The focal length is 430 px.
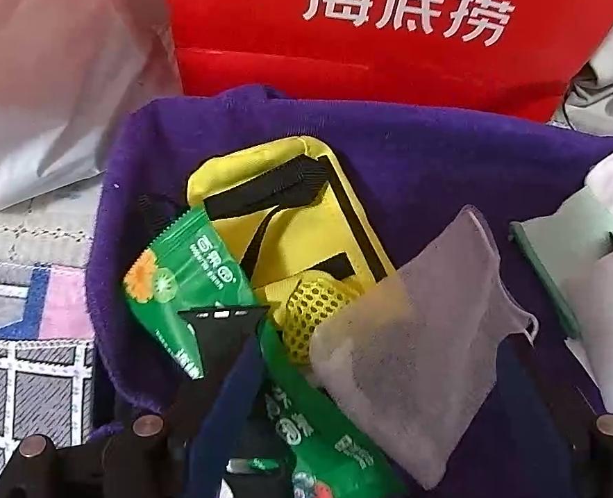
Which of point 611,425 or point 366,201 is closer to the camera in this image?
point 611,425

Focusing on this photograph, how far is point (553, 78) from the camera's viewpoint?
7.60 inches

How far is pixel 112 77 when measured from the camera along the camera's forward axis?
19.0cm

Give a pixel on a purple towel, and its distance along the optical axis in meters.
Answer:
[455,164], 0.225 meters

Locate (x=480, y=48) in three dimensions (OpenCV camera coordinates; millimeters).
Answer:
(82, -99, 180)

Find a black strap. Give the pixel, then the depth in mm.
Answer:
(218,338), 141 mm

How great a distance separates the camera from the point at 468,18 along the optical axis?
165 millimetres

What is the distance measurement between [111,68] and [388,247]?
169mm

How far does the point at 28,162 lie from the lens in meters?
0.172

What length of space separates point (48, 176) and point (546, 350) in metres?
0.266

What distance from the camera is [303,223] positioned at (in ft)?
0.591

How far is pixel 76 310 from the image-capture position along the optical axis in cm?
18.5

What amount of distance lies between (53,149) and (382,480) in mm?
201

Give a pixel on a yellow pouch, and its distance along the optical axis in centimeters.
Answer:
(287, 221), 18.1 centimeters

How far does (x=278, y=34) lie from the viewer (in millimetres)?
183

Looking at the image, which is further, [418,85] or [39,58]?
[418,85]

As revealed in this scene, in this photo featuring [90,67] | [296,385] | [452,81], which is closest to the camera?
[296,385]

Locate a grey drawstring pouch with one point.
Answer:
(421, 338)

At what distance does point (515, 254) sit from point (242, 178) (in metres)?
0.147

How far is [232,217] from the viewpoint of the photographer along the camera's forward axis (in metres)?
0.186

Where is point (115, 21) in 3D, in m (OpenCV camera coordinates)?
(-0.100, -0.109, 0.176)
